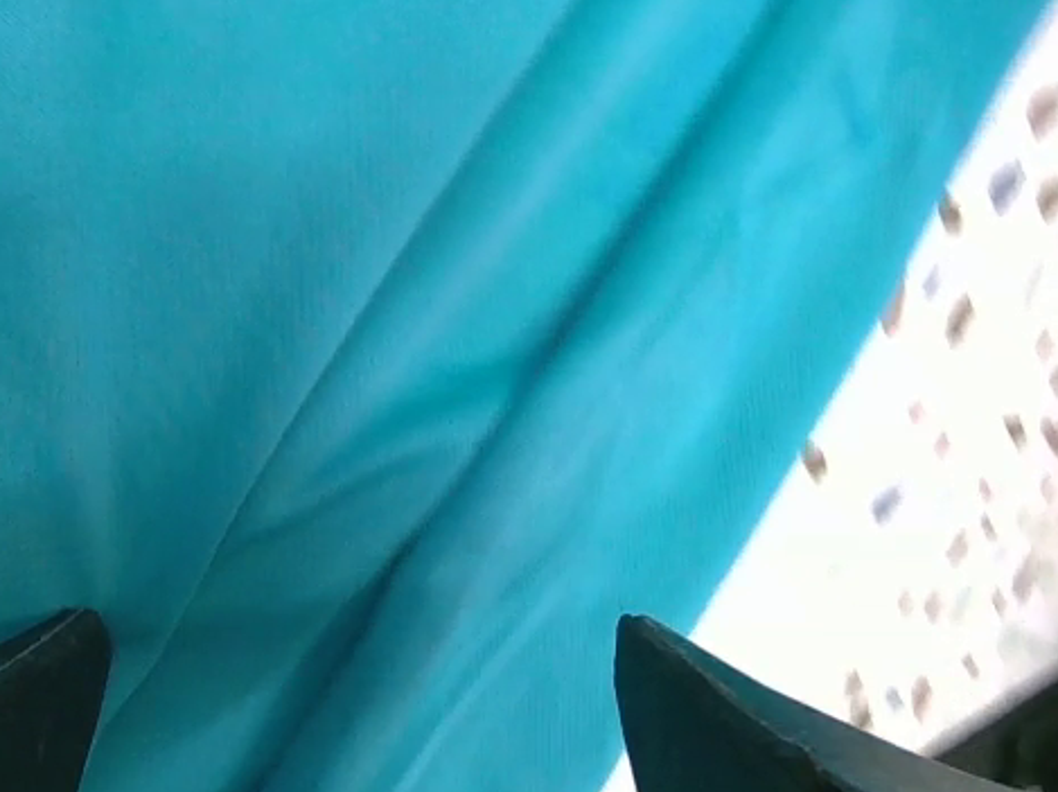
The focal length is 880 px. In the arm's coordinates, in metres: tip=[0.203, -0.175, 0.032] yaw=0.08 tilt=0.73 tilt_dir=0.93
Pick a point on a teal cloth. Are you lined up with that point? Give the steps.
Teal cloth: pixel (362, 319)
Where the gripper would land if lowered straight down: (294, 578)
Offset right in the image ≈ 0.015 m
Offset up in the image ≈ 0.048 m
Image right, in the arm's axes = (cos(yaw), sin(yaw)) = (cos(0.08), sin(0.08)) = (0.997, 0.080)
Image up, in the arm's axes = (-sin(yaw), cos(yaw)) = (-0.080, 0.997)
Move = offset right × image right + offset up × image up = 0.015 × (0.997, 0.080) + 0.048 × (-0.080, 0.997) = (0.011, 0.049) m
New position = tip + move = (0.203, -0.175) + (0.011, 0.049) = (0.214, -0.126) m
Length of the move = √(0.011² + 0.049²) = 0.050 m
Lined up (within 0.02 m)? 0.050 ≥ 0.02, so no
